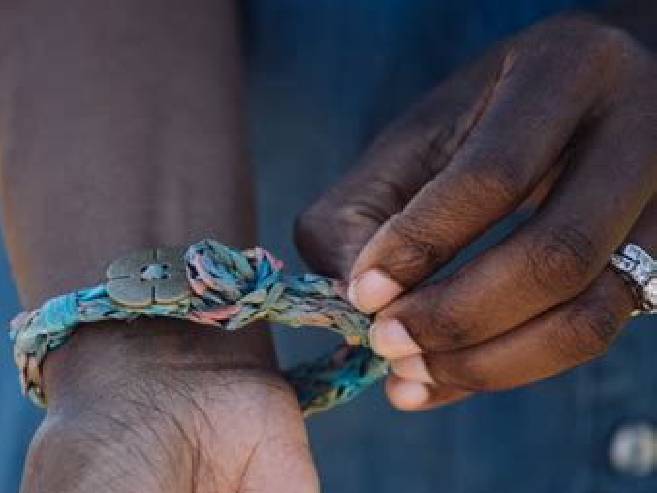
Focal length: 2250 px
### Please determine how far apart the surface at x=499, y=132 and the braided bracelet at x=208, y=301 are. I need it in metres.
The straight-line distance between the surface at x=499, y=132 and the braided bracelet at x=208, y=301 is 0.079 metres.

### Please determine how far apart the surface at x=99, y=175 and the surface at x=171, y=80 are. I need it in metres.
The straight-line distance between the surface at x=99, y=175 and the surface at x=171, y=80 is 0.034 metres.

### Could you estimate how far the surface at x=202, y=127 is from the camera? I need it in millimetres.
The surface at x=202, y=127 is at a depth of 567 millimetres.

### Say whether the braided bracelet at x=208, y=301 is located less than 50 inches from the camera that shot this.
yes

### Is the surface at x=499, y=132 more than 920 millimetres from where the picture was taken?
no

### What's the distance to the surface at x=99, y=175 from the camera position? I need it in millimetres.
The surface at x=99, y=175 sits 558 millimetres from the camera.

